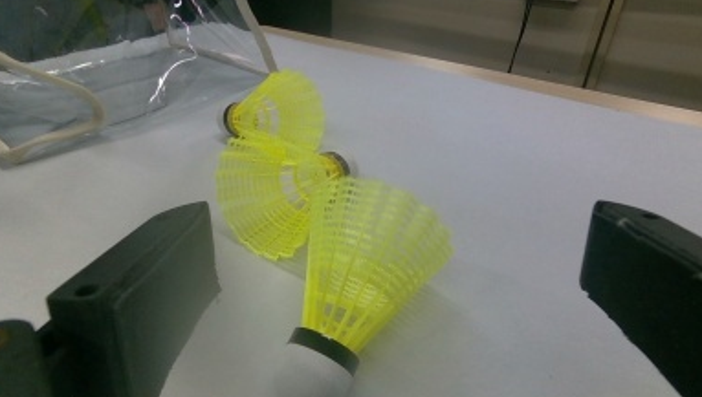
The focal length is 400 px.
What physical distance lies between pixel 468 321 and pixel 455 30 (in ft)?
5.05

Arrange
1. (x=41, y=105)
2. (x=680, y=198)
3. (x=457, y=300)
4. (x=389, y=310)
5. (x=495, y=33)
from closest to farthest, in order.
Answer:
(x=389, y=310) < (x=457, y=300) < (x=680, y=198) < (x=41, y=105) < (x=495, y=33)

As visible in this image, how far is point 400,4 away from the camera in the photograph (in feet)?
5.19

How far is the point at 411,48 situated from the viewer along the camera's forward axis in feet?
5.40

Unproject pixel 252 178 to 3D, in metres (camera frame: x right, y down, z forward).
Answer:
(-0.054, -0.011, 0.218)

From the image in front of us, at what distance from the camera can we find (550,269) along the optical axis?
0.639ft

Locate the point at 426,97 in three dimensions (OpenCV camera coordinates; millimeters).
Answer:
(71, -95, 373)

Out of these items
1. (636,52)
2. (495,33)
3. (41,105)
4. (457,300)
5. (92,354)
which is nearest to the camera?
(92,354)

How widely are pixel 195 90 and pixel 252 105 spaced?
0.14 metres

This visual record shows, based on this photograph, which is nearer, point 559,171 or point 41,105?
point 559,171

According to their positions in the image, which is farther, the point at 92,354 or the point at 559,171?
the point at 559,171

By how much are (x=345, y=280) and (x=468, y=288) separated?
71 millimetres

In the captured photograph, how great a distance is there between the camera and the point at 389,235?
15.0cm

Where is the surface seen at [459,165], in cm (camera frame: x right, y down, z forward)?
(7.6, -2.3, 27.5)

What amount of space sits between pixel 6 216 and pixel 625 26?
1508 mm

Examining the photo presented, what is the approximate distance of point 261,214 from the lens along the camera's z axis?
0.22 meters

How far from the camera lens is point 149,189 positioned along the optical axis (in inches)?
10.12

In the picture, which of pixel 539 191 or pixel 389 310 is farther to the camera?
pixel 539 191

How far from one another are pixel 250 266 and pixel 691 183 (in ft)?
0.92

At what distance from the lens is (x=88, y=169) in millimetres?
277

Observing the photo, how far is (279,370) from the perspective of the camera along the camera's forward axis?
0.13 meters

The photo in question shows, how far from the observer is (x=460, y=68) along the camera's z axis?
20.06 inches

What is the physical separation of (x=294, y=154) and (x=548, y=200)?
0.16 meters
